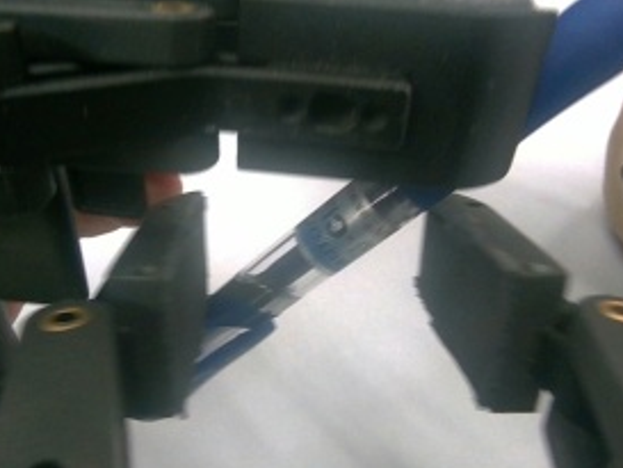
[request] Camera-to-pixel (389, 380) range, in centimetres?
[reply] 16.6 centimeters
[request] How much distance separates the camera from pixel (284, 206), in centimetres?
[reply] 24.0 centimeters
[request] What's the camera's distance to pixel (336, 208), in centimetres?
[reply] 8.8 centimeters
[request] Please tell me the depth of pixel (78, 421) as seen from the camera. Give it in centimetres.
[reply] 5.3 centimeters
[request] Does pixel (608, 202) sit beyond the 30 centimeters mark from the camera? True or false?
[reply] False
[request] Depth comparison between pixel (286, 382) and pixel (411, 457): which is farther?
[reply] Pixel (286, 382)
